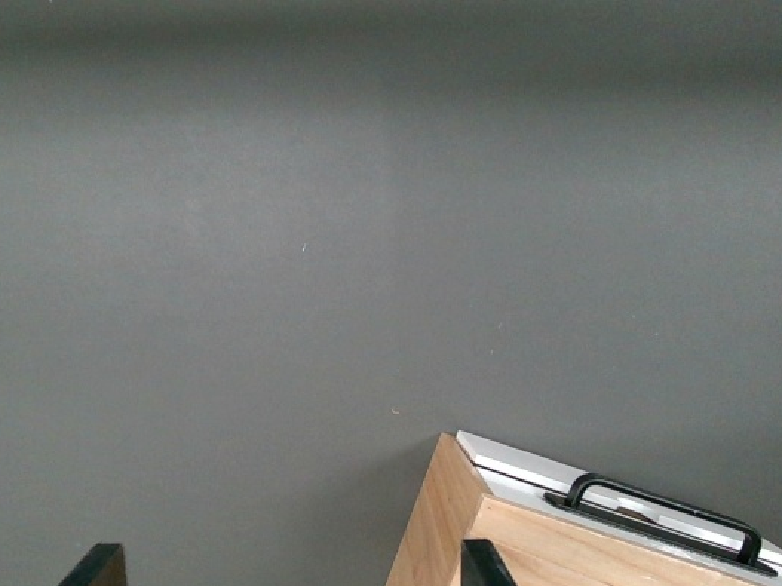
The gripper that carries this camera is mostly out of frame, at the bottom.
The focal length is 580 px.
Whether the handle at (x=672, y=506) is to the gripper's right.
yes
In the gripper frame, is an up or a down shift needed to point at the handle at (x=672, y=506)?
down
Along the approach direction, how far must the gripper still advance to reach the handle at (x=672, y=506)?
31.1 cm
